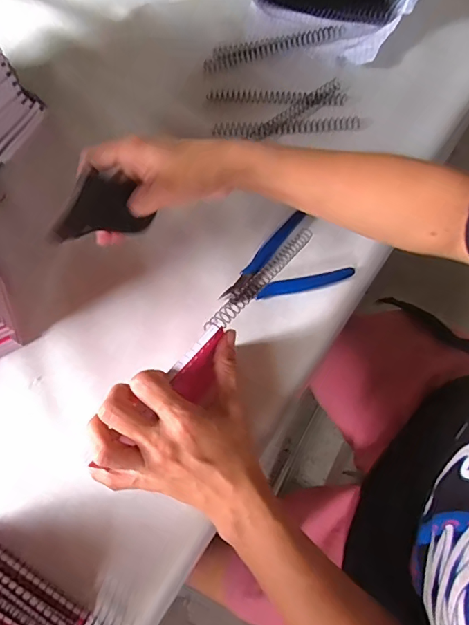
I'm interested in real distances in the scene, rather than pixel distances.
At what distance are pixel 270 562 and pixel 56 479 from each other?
0.622 feet

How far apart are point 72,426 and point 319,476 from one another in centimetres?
86.6

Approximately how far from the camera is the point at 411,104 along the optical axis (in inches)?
20.22

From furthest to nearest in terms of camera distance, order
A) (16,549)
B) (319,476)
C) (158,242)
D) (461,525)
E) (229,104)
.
(319,476) > (229,104) > (158,242) > (16,549) > (461,525)

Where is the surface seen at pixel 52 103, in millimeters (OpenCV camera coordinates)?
(-211, -243, 513)

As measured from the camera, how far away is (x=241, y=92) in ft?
1.59

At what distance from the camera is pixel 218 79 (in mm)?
493

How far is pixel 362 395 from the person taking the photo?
1.714 feet

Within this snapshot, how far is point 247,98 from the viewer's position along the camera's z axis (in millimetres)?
484

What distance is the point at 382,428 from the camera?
50.8 centimetres

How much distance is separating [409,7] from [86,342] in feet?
1.61

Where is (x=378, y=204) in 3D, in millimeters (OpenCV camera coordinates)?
(115, -86, 354)

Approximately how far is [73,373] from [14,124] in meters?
0.29

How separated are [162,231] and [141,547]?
0.928 feet

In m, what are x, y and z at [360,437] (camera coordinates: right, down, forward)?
(0.148, 0.148, 0.522)

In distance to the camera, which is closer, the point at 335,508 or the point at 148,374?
the point at 148,374

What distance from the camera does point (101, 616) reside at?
0.33 metres

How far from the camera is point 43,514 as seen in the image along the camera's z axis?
1.177 feet

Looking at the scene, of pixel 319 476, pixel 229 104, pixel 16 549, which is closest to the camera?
pixel 16 549

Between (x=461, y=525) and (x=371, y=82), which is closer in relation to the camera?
(x=461, y=525)

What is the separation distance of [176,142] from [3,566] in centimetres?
34.6

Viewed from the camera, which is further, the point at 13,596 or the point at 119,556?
the point at 119,556

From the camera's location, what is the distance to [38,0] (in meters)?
0.55
